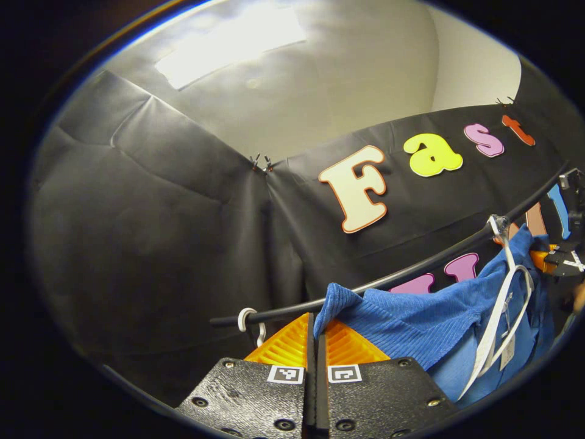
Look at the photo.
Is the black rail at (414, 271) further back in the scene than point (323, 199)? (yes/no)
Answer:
no
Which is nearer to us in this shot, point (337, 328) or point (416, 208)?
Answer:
point (337, 328)
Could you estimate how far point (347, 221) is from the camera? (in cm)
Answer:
64.9
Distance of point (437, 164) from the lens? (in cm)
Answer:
55.1
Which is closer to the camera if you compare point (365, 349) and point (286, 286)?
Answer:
point (365, 349)
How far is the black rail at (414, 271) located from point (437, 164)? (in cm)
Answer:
63.3
